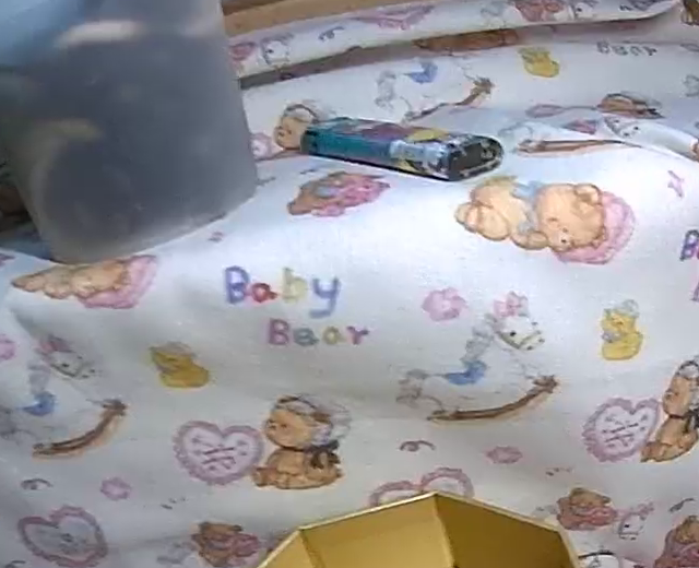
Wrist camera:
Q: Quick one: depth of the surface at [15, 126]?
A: 180 mm.
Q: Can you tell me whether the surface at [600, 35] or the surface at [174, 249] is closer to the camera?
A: The surface at [174, 249].
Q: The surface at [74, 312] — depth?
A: 181 mm.
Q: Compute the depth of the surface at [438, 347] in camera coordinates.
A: 184 mm.
